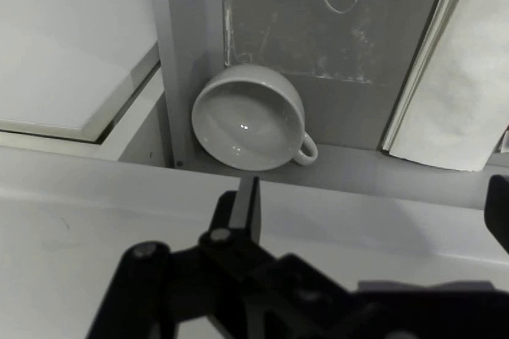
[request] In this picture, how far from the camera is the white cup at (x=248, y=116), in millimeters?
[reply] 386
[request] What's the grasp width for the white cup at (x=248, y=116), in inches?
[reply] 3.9
